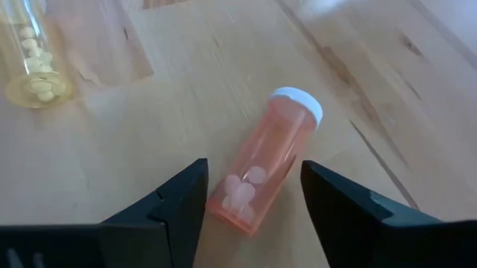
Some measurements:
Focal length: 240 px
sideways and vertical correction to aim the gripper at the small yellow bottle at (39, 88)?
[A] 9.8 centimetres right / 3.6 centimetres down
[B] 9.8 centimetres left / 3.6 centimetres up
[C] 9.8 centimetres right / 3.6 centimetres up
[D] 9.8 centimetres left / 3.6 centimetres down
B
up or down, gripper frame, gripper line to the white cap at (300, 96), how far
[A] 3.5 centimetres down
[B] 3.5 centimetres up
B
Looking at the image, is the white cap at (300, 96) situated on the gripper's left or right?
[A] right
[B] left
A
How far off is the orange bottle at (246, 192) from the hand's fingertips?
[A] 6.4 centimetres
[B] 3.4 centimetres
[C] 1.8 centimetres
C
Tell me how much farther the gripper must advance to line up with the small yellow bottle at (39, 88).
0.9 centimetres
